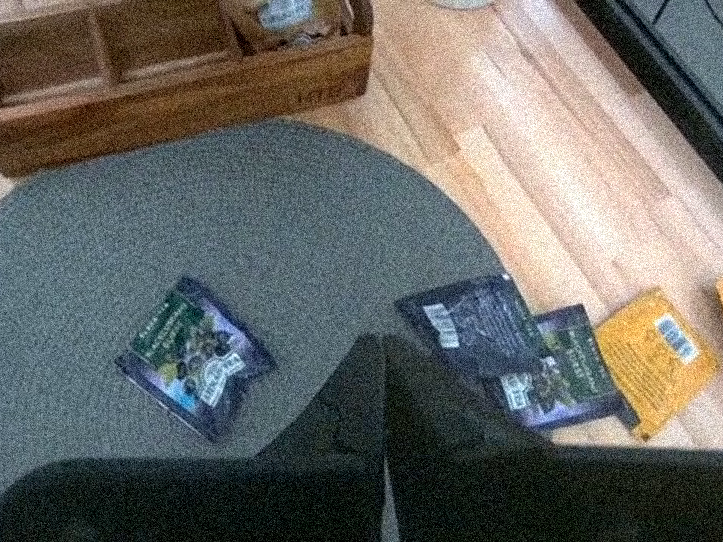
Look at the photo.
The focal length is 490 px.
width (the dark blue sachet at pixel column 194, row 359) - 0.069 m
